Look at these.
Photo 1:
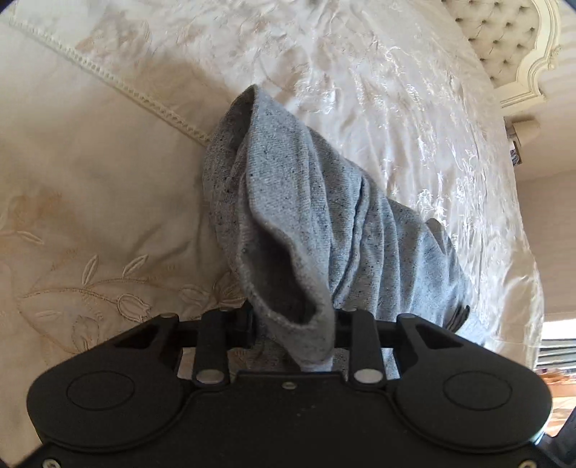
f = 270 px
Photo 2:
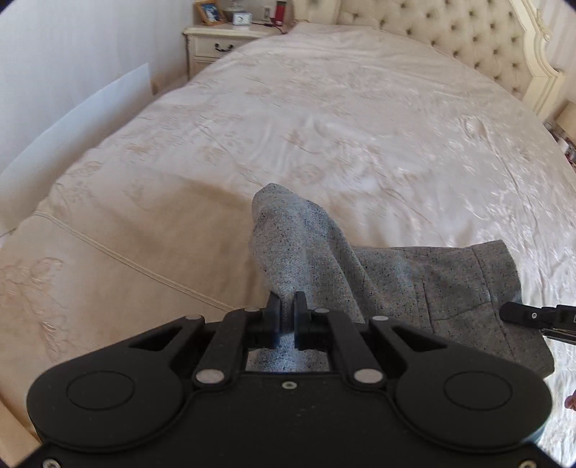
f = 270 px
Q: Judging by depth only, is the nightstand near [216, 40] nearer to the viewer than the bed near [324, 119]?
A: No.
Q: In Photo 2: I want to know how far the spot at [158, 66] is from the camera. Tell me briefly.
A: About 44.9 inches.
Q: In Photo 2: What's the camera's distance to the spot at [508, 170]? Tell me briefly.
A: Roughly 23.0 inches from the viewpoint.
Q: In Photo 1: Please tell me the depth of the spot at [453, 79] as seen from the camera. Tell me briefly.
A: The spot at [453, 79] sits about 28.9 inches away.
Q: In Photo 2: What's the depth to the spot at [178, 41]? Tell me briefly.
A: 46.4 inches from the camera.
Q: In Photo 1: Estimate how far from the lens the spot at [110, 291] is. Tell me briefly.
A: I'd say 4.6 inches.
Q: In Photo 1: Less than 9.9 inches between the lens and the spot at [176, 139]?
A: Yes.
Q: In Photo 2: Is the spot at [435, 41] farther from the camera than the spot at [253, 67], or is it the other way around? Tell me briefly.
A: The spot at [435, 41] is farther.
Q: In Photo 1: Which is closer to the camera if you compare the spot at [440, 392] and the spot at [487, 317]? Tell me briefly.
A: The spot at [440, 392], it seems.
